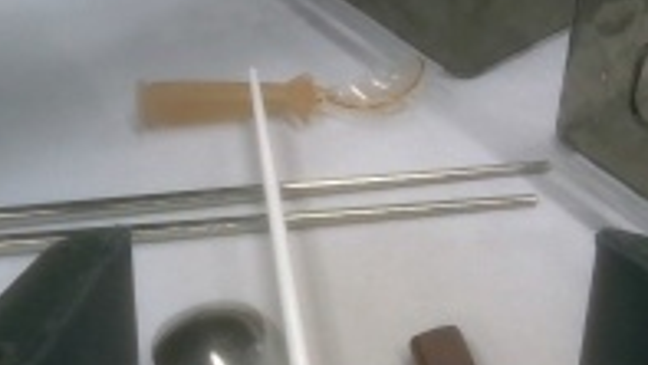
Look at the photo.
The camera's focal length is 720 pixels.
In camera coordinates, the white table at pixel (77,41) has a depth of 39.0 cm.
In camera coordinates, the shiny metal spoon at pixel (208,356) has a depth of 21.8 cm.
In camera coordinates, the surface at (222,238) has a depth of 27.1 cm.
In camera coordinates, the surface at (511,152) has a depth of 29.1 cm.
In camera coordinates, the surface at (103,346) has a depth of 8.5 cm.
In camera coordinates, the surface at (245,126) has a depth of 32.0 cm.
